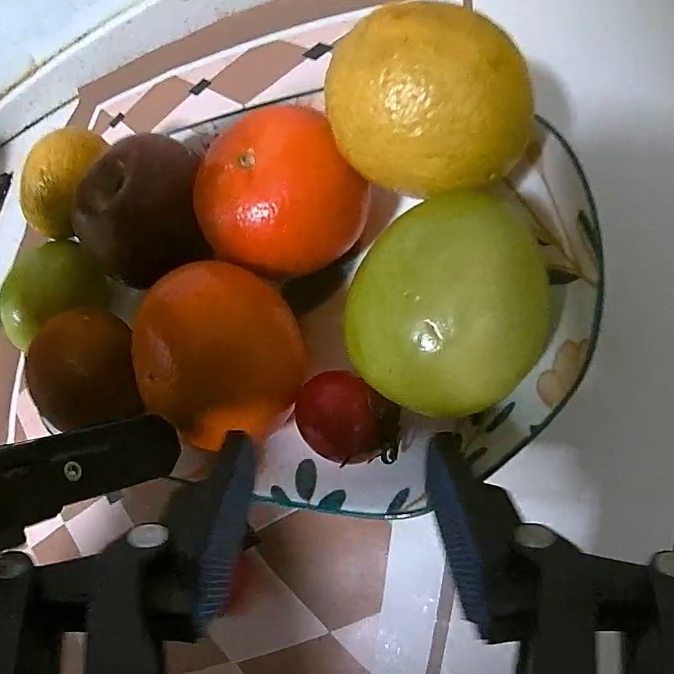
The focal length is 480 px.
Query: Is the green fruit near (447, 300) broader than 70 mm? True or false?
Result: False.
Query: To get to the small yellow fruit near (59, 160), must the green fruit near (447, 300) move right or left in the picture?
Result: left
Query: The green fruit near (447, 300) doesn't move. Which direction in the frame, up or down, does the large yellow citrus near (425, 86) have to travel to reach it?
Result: down
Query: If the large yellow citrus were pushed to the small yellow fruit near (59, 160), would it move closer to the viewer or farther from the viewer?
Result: farther
